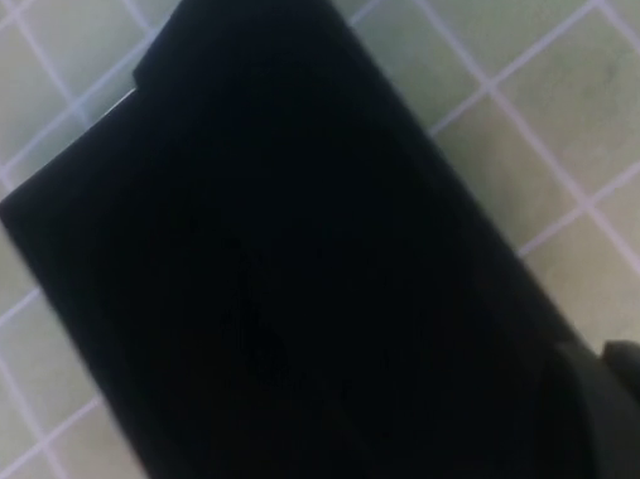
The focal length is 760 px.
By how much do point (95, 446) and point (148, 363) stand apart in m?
0.056

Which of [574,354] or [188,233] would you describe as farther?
[188,233]

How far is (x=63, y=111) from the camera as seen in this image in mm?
296

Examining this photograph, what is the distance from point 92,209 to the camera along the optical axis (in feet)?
0.825

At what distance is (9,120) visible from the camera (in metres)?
0.303

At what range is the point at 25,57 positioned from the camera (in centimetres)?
30.6

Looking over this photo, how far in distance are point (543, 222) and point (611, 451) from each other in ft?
0.533

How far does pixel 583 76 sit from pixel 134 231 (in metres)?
0.151

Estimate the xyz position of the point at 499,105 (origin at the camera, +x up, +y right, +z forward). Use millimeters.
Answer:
(43, 58, 251)

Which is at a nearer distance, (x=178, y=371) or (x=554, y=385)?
(x=554, y=385)

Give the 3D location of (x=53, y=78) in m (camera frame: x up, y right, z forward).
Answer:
(0.062, -0.103, 0.299)

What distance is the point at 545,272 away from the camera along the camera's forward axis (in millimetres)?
240

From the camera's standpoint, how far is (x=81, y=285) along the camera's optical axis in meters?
0.250

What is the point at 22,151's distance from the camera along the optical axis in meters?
0.299

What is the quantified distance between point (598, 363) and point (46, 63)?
0.257 metres

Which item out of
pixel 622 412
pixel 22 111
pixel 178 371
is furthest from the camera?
pixel 22 111

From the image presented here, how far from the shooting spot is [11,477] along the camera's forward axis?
0.279 m
